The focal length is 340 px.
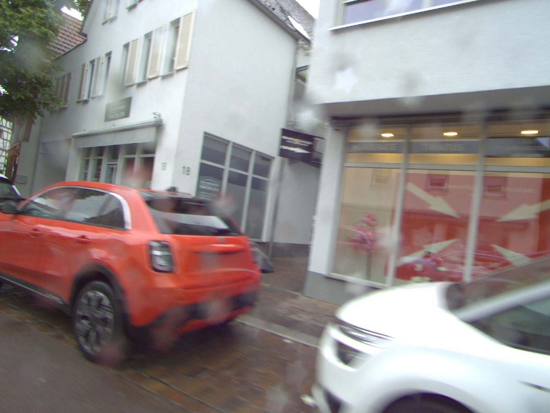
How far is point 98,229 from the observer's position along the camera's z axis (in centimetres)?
332

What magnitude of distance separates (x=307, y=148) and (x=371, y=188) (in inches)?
60.3

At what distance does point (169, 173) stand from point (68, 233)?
530 centimetres

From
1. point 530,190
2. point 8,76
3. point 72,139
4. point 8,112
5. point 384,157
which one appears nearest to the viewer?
point 530,190

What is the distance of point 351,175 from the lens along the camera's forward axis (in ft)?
22.6

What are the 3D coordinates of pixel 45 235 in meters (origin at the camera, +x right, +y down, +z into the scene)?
(-2.33, 0.29, 3.62)

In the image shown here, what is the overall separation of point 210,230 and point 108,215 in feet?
3.77

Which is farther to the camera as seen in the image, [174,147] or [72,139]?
[72,139]

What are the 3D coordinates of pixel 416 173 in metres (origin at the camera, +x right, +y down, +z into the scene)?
(2.74, -0.60, 6.42)

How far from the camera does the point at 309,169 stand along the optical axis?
40.8 feet

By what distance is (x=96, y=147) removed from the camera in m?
11.4

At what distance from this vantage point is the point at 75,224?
346 cm

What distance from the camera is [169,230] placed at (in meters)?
3.12

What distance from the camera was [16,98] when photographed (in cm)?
1081

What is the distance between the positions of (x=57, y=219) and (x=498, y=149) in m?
5.81

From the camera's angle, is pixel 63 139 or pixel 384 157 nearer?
pixel 384 157

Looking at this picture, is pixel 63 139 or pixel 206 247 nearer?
pixel 206 247

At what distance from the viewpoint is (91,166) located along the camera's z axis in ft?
40.0

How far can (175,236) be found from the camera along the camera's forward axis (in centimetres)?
307

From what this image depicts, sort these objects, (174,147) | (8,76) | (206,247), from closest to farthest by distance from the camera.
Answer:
(206,247) → (174,147) → (8,76)

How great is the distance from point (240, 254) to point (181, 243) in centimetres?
77

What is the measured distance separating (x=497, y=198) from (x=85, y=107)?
44.3 feet

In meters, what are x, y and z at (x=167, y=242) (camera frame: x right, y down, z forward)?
(-0.93, 0.30, 3.02)
